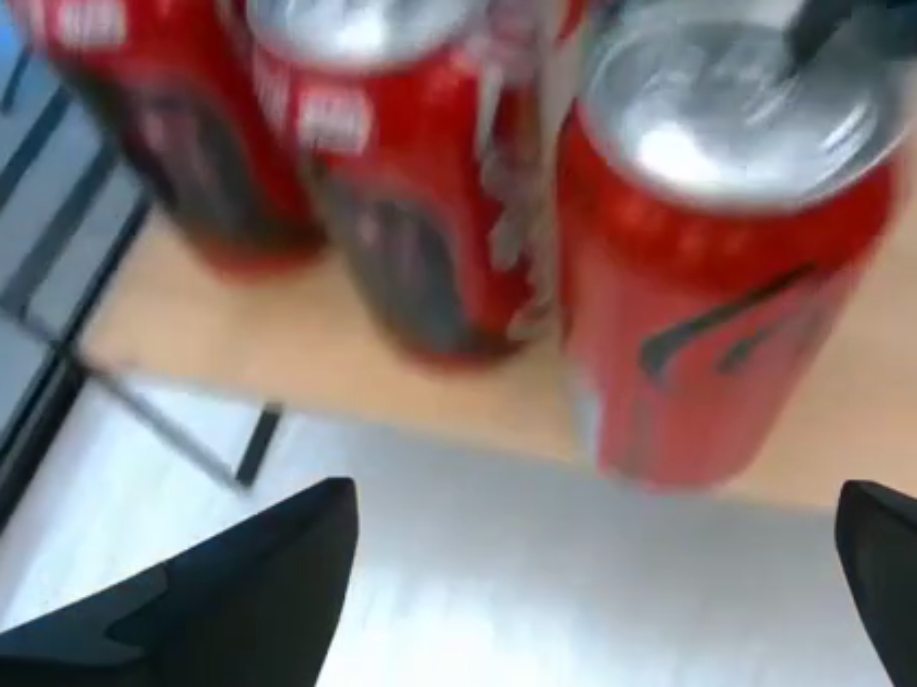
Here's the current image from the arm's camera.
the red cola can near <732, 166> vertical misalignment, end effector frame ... 2.0 inches up
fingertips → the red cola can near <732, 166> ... 2.5 inches
